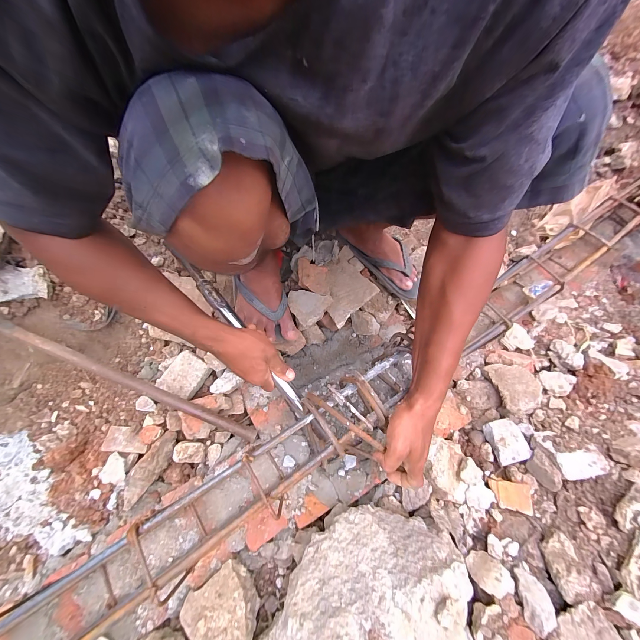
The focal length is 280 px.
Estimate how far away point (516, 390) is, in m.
0.544
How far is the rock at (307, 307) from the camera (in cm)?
59.8
